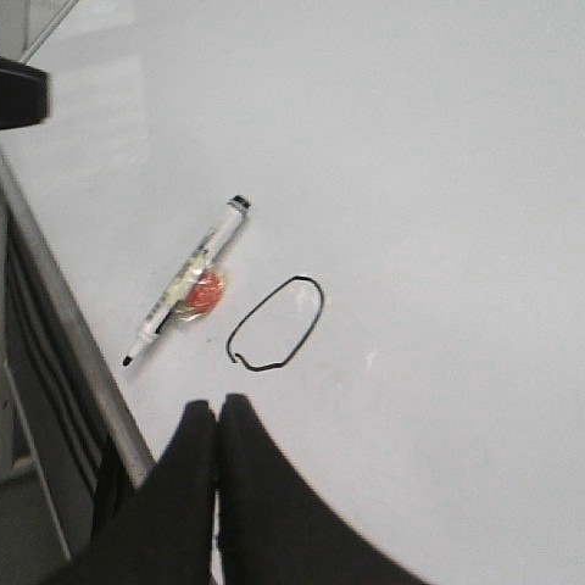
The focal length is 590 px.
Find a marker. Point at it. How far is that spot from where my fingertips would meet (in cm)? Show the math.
Where the fingertips would meet: pixel (223, 441), depth ≈ 11.7 cm
Marker: pixel (219, 234), depth ≈ 40.2 cm
Ahead = object depth − fingertip depth = 40.2 − 11.7 = 28.5 cm
Right of the fingertips ≈ -0.1 cm
Down from the fingertips ≈ -6.2 cm
Total distance = √(ahead² + right² + down²) = √(28.5² + (-0.1)² + (-6.2)²) = 29.2 cm
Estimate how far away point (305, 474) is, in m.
0.320
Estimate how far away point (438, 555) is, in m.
0.269
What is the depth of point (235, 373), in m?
0.373
